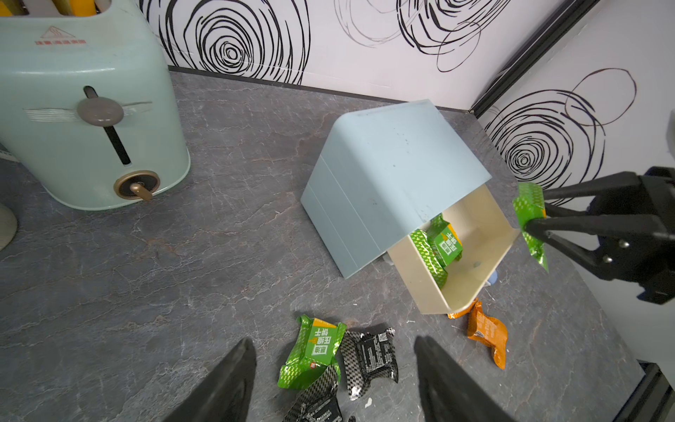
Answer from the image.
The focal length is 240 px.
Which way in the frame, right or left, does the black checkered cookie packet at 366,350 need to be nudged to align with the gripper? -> left
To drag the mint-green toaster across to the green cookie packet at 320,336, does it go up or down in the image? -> down
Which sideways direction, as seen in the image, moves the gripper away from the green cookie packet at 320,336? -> right
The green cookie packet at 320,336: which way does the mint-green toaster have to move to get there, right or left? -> right
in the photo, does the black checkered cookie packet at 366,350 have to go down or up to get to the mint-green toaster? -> up
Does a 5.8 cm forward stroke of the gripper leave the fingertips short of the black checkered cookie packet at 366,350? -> Yes.
